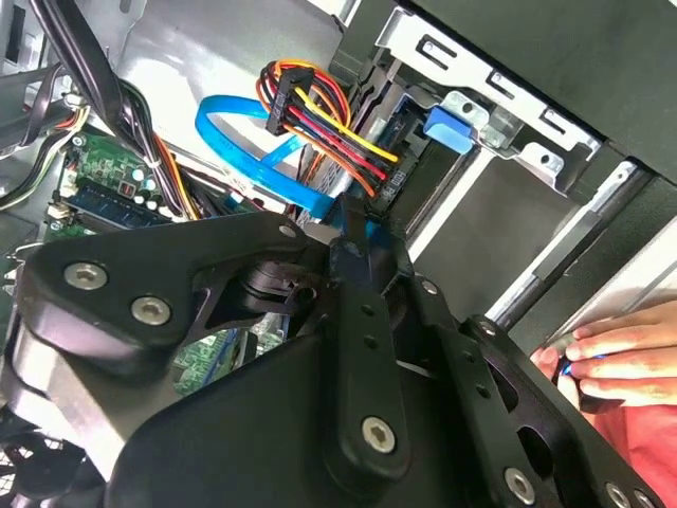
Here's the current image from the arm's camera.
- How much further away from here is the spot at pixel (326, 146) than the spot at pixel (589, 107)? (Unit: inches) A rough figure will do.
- 1 in.
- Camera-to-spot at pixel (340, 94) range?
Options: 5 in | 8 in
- 8 in
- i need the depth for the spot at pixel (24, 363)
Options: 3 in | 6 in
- 3 in
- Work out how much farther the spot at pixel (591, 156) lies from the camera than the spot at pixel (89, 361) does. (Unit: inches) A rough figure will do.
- 3 in.
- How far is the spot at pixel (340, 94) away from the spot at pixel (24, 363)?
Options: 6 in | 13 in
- 6 in
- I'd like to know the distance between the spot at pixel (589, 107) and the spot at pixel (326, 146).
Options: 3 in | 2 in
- 3 in
